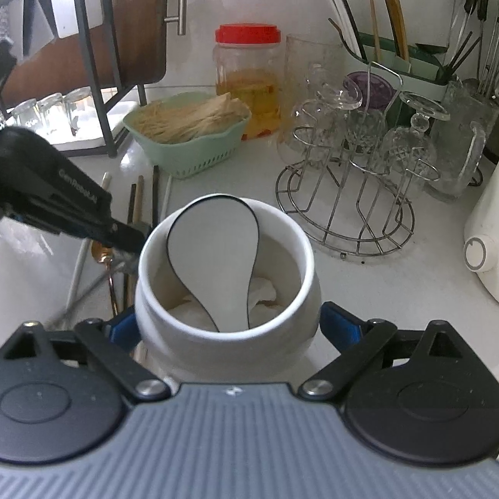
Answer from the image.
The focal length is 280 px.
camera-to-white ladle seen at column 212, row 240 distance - 11.8 cm.
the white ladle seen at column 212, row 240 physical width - 3.6 cm.
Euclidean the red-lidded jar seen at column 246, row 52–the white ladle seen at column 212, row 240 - 31.9 cm.
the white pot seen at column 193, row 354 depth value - 8.7 cm.
